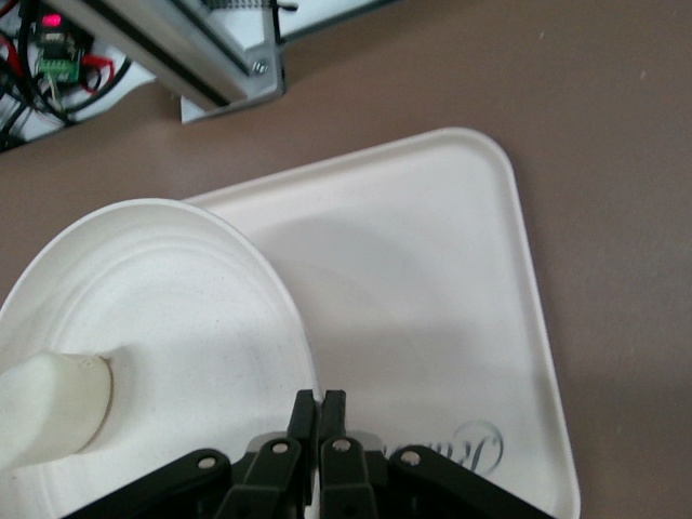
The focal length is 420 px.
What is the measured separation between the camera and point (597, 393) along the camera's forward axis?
0.20 meters

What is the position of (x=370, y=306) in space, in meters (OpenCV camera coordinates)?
(0.012, 0.026, 0.241)

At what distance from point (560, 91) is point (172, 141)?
264 mm

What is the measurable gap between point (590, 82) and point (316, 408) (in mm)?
218

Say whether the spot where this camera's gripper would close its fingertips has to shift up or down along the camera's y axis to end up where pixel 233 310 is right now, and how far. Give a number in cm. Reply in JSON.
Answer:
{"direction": "up", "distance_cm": 3.7}

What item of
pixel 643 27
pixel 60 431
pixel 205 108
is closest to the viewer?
pixel 60 431

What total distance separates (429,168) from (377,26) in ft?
0.35

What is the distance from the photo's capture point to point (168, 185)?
1.016 ft

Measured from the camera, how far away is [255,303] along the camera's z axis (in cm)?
18.6

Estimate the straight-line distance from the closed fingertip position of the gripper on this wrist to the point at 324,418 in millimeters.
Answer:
28

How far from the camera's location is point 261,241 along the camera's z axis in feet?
0.89

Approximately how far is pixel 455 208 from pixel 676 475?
0.16m

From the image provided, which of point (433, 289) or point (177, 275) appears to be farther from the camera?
point (433, 289)

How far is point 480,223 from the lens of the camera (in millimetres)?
228

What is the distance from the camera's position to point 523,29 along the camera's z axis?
0.24 m

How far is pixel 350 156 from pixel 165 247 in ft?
0.38

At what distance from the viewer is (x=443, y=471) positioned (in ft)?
0.34

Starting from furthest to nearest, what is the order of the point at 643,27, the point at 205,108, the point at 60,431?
the point at 205,108 > the point at 643,27 > the point at 60,431

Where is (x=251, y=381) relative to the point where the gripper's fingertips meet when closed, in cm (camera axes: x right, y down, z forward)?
(-3.1, -0.8, 1.8)

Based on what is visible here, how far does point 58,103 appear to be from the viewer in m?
0.36

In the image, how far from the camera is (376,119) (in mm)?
261

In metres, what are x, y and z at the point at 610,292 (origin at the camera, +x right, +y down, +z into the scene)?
(0.129, 0.015, 0.205)

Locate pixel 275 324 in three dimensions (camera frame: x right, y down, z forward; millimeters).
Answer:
(-32, 28, 181)

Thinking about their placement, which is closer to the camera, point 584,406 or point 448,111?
point 584,406

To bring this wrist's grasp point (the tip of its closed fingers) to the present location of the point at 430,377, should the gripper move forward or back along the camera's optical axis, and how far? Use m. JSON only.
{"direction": "forward", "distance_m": 0.061}

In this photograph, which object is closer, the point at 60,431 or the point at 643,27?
the point at 60,431

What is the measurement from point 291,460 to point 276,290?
3.13 inches
